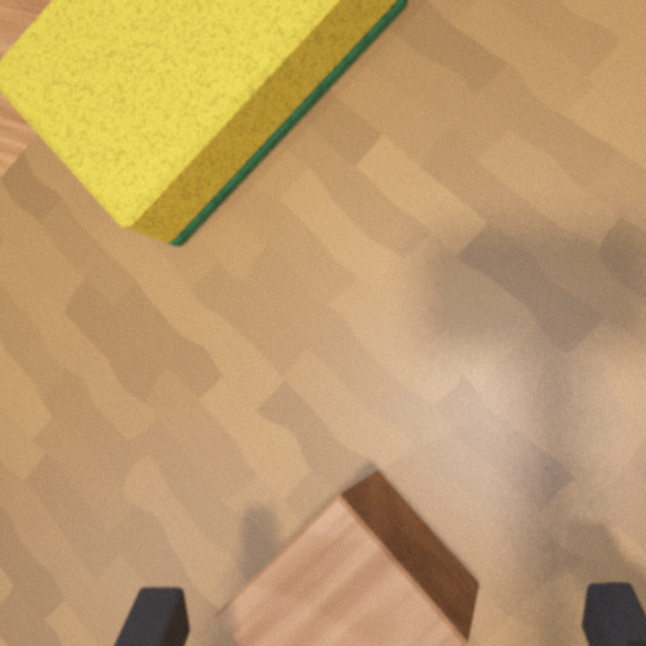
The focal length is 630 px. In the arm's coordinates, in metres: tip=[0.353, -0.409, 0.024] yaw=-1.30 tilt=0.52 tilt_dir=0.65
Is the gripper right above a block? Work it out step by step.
Block: at (358, 584)
Spot straight below the gripper: (395, 590)
Offset right in the image ≈ -0.009 m
Offset up in the image ≈ 0.000 m
Image right, in the arm's axes = (cos(yaw), sin(yaw)) = (cos(-1.30), sin(-1.30)) = (0.267, -0.964)
Image up, in the arm's axes = (-sin(yaw), cos(yaw)) = (0.964, 0.267)
Move = offset right · image right + offset up · image up = -0.009 · (0.267, -0.964) + 0.000 · (0.964, 0.267) = (-0.002, 0.009) m
Goal = tip + move = (0.353, -0.409) + (-0.002, 0.009) = (0.351, -0.400) m
Length of the move = √((-0.002)² + 0.009²) = 0.009 m
Lined up (within 0.02 m)? 0.009 < 0.02, so yes
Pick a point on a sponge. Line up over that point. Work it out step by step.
Sponge: at (178, 93)
Spot straight below the gripper: (395, 590)
Offset right in the image ≈ -0.065 m
Offset up in the image ≈ 0.133 m
Image right, in the arm's axes = (cos(yaw), sin(yaw)) = (cos(-1.30), sin(-1.30)) = (0.267, -0.964)
Image up, in the arm's axes = (-sin(yaw), cos(yaw)) = (0.964, 0.267)
Move = offset right · image right + offset up · image up = -0.065 · (0.267, -0.964) + 0.133 · (0.964, 0.267) = (0.111, 0.098) m
Goal = tip + move = (0.353, -0.409) + (0.111, 0.098) = (0.464, -0.311) m
Length of the move = √(0.111² + 0.098²) = 0.148 m
Already lined up (within 0.02 m)? 0.148 ≥ 0.02, so no
